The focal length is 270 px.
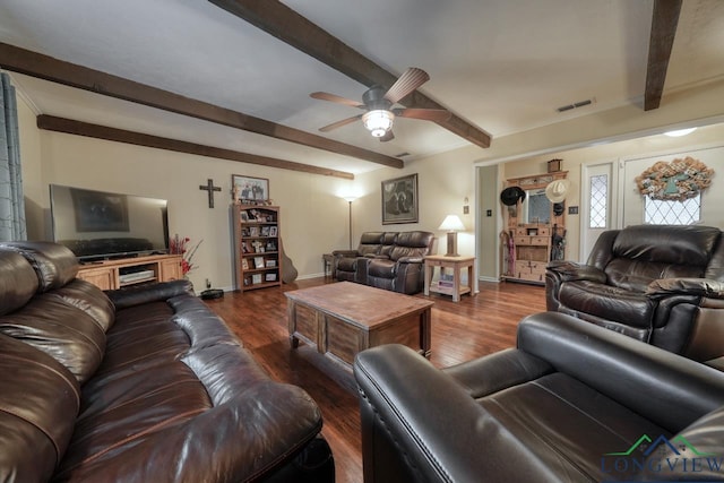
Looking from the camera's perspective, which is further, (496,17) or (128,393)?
(496,17)

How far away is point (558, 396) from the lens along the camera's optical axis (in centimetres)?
91

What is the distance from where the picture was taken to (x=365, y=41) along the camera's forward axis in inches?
75.3

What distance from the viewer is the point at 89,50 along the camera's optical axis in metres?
1.96

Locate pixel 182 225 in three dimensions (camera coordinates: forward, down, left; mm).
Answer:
(3984, -235, 2662)

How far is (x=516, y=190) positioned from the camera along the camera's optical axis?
186 inches

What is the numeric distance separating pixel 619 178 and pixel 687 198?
0.75m

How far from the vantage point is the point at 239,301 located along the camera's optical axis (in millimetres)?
3779

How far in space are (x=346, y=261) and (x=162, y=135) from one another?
326 centimetres

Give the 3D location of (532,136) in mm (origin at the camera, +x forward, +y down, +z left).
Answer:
(3570, -1400, -2265)

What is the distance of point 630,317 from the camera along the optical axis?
1903 mm

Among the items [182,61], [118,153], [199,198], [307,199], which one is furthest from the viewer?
[307,199]

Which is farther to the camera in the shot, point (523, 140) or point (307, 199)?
point (307, 199)

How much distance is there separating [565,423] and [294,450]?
2.56ft

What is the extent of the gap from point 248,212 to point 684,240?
17.1 feet

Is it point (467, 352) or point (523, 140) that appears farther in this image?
point (523, 140)

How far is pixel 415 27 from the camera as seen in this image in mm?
1792

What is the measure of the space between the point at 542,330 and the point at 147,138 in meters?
4.71

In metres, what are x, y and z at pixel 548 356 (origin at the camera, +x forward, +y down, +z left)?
(1.09, 0.47, -0.76)

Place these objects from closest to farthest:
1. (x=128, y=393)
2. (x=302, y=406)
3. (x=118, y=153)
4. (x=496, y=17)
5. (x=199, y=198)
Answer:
(x=302, y=406) → (x=128, y=393) → (x=496, y=17) → (x=118, y=153) → (x=199, y=198)

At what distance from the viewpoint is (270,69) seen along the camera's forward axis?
2.23 m

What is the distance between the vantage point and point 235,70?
88.0 inches

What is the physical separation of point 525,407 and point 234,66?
2821 millimetres
